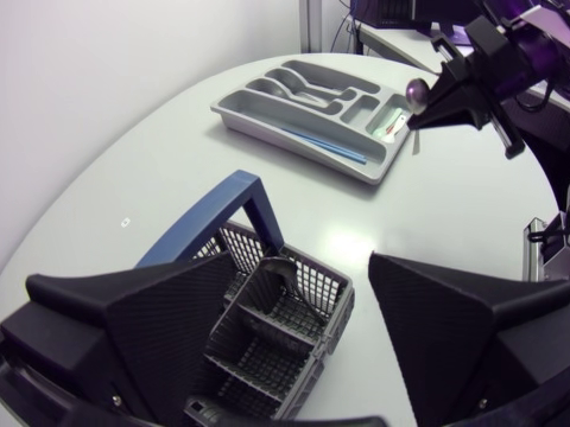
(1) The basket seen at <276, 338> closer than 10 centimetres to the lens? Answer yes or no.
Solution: No
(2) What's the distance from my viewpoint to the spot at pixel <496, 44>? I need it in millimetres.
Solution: 130
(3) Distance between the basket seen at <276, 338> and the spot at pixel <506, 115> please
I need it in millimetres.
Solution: 305
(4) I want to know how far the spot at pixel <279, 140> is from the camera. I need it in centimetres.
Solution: 46
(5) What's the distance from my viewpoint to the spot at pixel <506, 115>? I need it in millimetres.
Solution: 173
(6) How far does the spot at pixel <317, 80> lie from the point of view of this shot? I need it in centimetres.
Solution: 61
